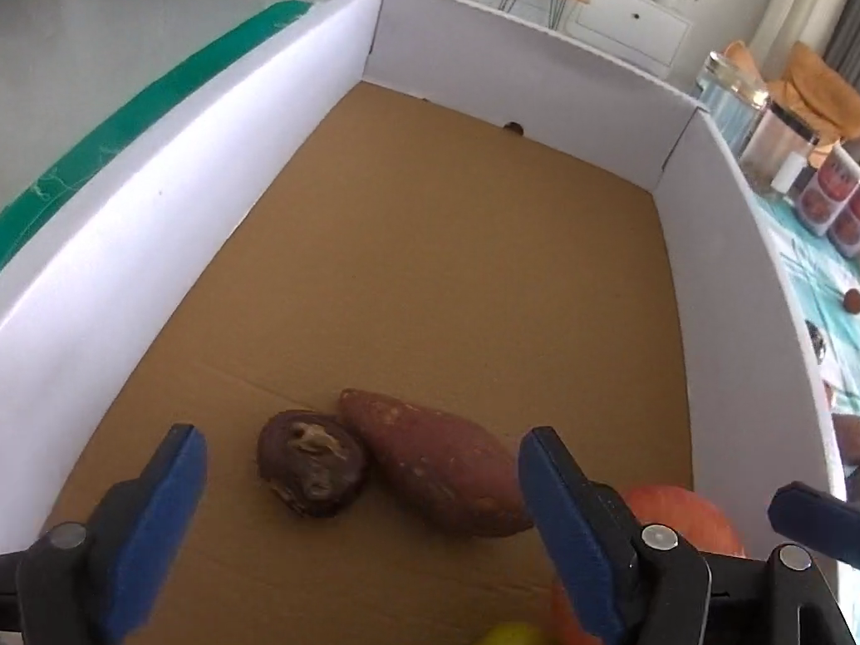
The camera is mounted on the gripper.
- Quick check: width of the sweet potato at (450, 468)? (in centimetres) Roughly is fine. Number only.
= 4
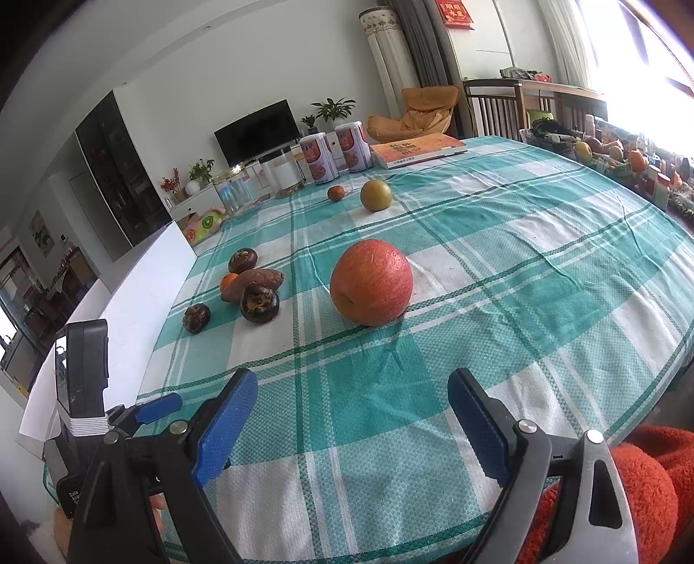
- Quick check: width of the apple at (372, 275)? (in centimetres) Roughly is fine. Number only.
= 6
